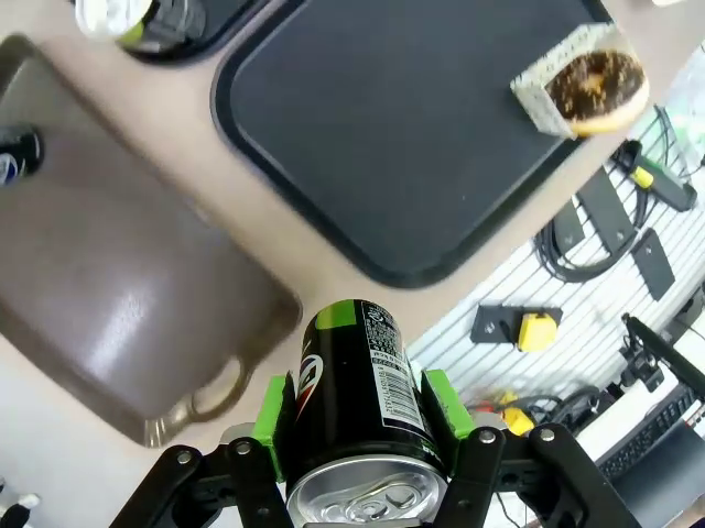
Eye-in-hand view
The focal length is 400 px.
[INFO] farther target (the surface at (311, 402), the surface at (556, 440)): surface at (311, 402)
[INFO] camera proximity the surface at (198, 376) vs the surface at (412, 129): surface at (412, 129)
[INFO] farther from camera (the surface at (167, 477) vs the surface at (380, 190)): surface at (380, 190)
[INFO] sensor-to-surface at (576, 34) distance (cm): 27.2
